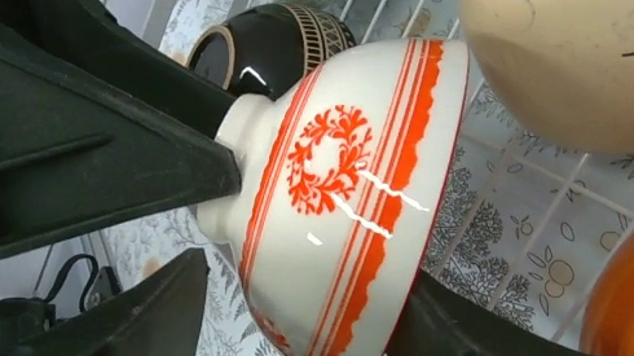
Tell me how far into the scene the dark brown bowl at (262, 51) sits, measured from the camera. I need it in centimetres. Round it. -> 24 cm, roughly.
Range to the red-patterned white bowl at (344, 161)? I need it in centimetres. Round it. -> Around 12 cm.
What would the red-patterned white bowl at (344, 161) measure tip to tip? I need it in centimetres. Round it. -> I make the red-patterned white bowl at (344, 161) about 8 cm.
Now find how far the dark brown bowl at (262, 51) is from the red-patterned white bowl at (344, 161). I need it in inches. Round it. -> About 6 in apart.
